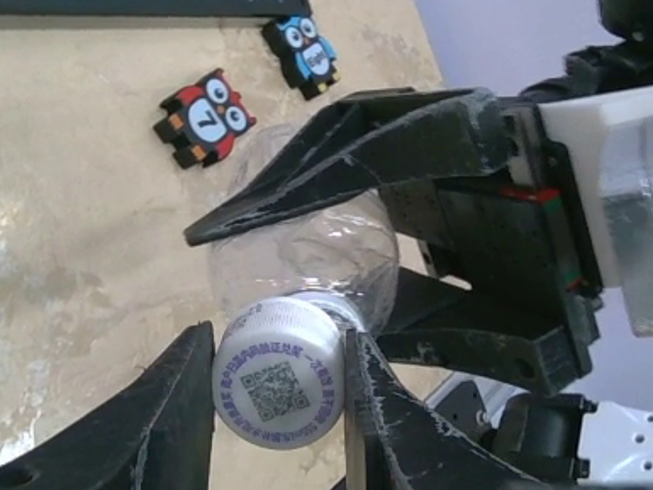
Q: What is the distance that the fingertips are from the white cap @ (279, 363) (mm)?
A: 14 mm
